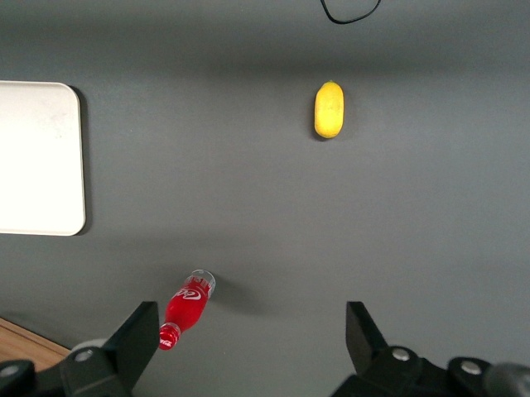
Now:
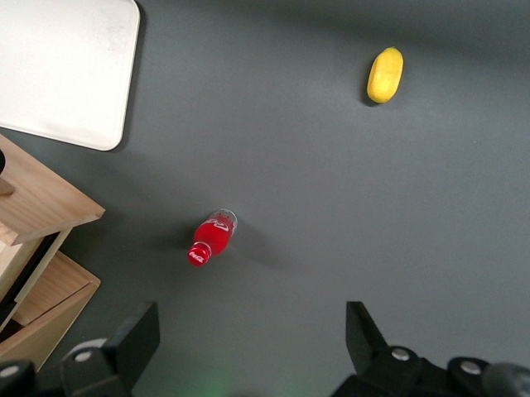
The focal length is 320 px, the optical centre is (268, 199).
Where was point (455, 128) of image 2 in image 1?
[414, 146]
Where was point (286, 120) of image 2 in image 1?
[242, 171]
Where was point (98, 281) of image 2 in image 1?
hidden
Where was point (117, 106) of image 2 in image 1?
[74, 189]
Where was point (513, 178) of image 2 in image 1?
[484, 183]
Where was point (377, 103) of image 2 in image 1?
[327, 138]
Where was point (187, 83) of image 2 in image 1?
[137, 154]
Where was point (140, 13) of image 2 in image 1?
[78, 97]
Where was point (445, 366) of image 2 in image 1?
on the gripper
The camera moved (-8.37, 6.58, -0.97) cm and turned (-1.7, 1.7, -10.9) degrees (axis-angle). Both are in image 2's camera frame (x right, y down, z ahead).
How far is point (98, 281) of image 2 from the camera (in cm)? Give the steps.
Same point in image 1: hidden, so can't triangulate
Estimated depth ≈ 61.7 cm
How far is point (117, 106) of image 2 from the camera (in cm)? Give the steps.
Same point in image 1: (74, 189)
Lens distortion: small
Without the rotation = (74, 189) rotated by (1.7, -1.7, 10.9) degrees = (67, 141)
Disparity in x = 67 − 117 = -50 px
Pixels from centre = 67 − 268 = -201 px
Depth = (focal length × move right − pixels from centre × move ahead) ÷ disparity = (320 × (-8.37) − (-201) × (-0.97)) ÷ (-50) = (-2678.4 − 194.97) ÷ (-50) = -2873.37 ÷ (-50) = 57.5 cm
